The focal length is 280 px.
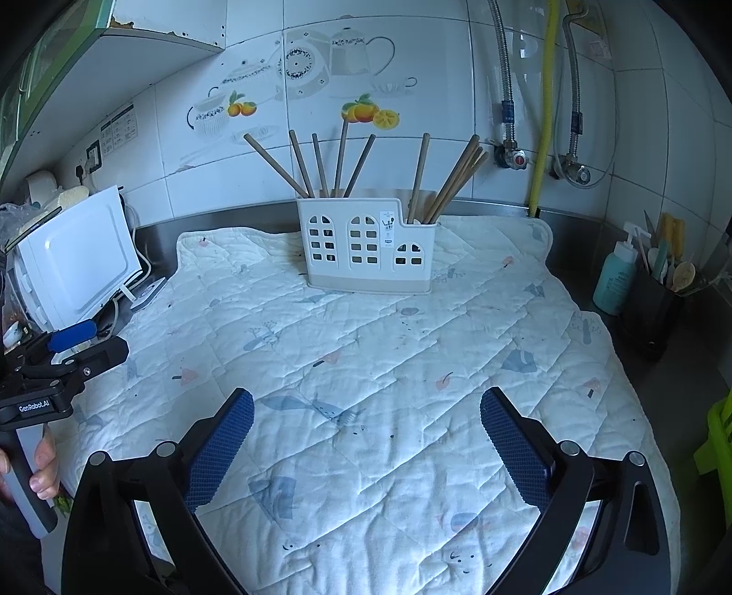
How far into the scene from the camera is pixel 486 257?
48.0 centimetres

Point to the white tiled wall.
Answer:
(412, 55)

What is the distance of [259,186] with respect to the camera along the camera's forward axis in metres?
0.493

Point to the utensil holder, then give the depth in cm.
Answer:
[368,250], 38.5 cm

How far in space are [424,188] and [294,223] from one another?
0.823ft

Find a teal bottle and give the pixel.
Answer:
(616, 282)

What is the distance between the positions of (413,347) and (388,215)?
17.1 centimetres

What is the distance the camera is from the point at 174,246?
567mm

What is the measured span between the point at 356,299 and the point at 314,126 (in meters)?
0.322

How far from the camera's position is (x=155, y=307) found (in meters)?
0.418

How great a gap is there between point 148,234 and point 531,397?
85.0 centimetres

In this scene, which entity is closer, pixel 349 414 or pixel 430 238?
pixel 349 414

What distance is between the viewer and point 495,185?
44.4cm

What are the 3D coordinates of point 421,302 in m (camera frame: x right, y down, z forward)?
(0.079, -0.012, 0.392)

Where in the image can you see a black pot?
[652, 311]

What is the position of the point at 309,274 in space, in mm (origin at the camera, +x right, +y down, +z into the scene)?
(-88, -58, 439)

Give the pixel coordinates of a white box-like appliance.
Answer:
(78, 261)

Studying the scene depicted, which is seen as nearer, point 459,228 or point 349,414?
point 349,414

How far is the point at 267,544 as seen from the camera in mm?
145

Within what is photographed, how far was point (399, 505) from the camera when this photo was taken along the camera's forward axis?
0.174 meters

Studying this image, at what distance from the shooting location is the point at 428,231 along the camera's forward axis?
361 mm

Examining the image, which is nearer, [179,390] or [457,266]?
[179,390]
